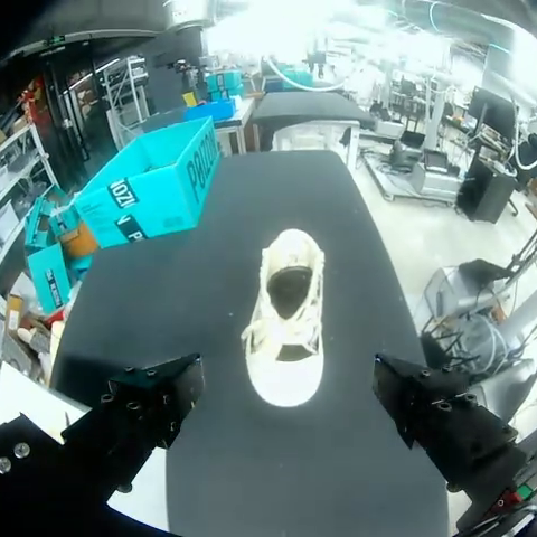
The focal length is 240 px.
- The shoe stays put; if you carried the teal shoebox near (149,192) there, would you move it right or left across the image?
- right
- Does the shoe measure narrower than 5 centimetres? Return a boolean.
- false
- Would carrying the shoe to the teal shoebox move it farther from the camera or closer to the camera?
- farther
- In this photo, would you say the teal shoebox is down or up from the shoe?
- up
